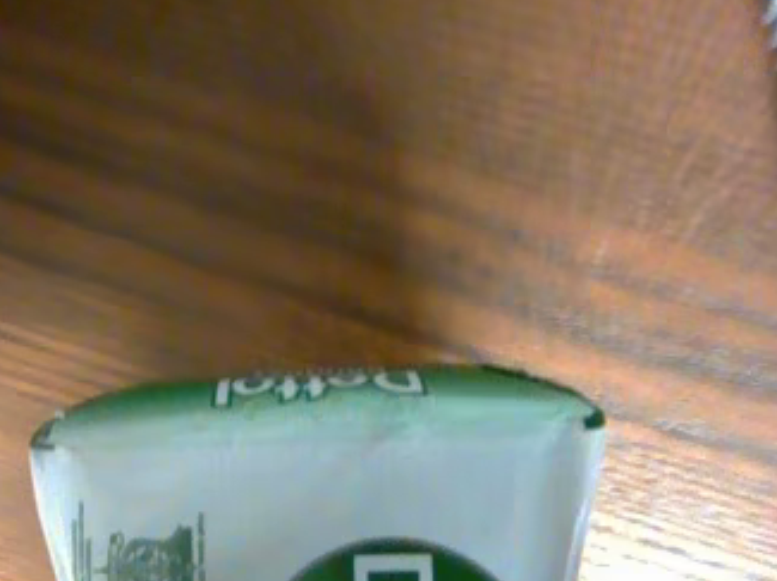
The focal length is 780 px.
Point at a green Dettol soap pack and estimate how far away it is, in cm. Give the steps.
Position in the image: (314, 524)
Opposite edges: (56, 575), (574, 575)
Size in the image = 574 - 56 = 518 px
Physical size ~ 4.9 cm
Distance = focal length * physical size / size in the image = 780 * 4.9 / 518 = 7.4 cm
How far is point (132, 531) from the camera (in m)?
0.073
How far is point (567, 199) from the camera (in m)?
0.119
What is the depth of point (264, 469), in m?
0.071
